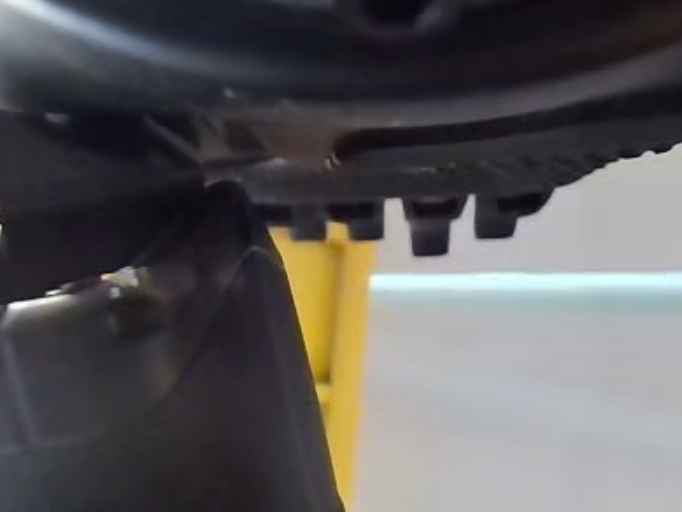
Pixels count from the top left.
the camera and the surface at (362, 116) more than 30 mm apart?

yes

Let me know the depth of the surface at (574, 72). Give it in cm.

~6.7 cm

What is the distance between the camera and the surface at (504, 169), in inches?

~3.6 in

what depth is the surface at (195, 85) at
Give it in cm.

~6.6 cm

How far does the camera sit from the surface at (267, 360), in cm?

~6.4 cm

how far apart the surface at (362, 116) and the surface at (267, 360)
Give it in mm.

~34 mm

